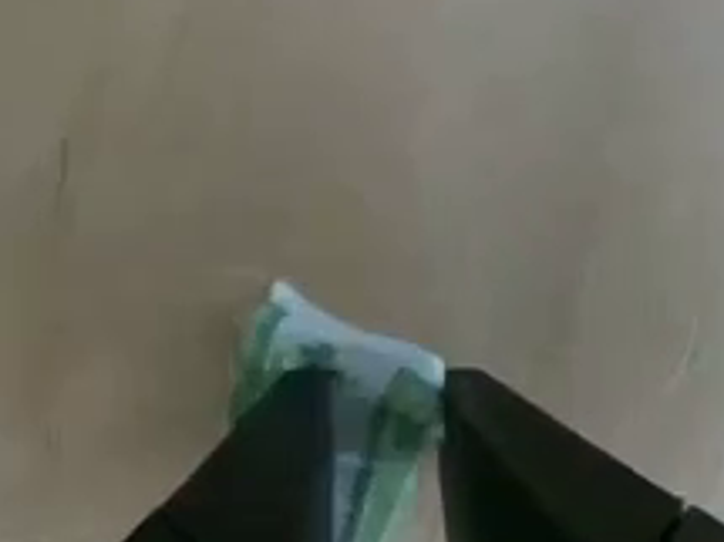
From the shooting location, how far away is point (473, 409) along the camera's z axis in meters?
0.098

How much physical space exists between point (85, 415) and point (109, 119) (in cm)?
2.9

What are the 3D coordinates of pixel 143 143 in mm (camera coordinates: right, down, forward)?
(-21, -12, 102)

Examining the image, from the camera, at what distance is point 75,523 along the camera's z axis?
0.107 metres

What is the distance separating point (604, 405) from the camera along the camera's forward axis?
113mm

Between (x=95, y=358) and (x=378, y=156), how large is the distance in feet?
0.109

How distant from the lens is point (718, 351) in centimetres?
11.4

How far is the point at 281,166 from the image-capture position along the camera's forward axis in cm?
10.4

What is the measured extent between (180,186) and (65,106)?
0.042 ft

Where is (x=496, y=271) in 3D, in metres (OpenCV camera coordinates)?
(0.013, 0.000, 0.109)

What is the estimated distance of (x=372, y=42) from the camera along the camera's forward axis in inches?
4.05

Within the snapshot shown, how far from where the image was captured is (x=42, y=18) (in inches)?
3.87

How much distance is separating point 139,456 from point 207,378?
10 millimetres

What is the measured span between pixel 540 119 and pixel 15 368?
0.056 meters

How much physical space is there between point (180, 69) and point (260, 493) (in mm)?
43

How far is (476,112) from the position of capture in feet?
0.347

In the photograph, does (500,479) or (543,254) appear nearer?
(500,479)

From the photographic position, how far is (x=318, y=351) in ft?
0.353

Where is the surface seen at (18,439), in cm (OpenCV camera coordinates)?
(-3.3, 1.6, 10.5)
